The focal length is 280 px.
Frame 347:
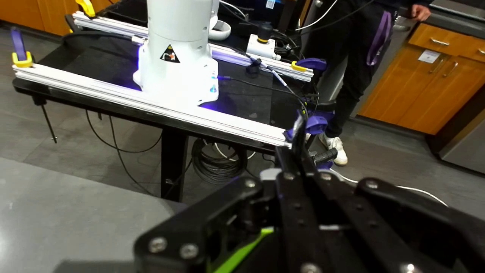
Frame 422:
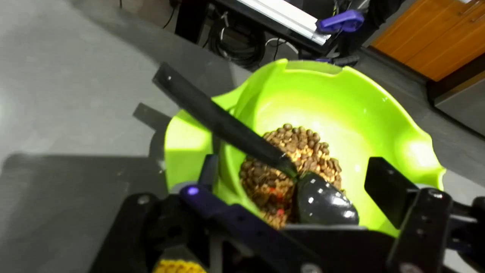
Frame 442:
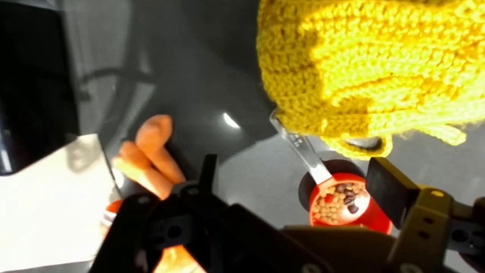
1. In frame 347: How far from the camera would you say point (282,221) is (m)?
about 0.09 m
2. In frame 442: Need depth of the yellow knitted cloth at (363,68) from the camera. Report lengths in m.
about 0.19 m
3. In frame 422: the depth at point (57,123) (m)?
about 0.24 m
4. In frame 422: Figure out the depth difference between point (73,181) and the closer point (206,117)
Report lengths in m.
about 0.05 m
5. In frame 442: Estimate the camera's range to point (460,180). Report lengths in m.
about 0.25 m
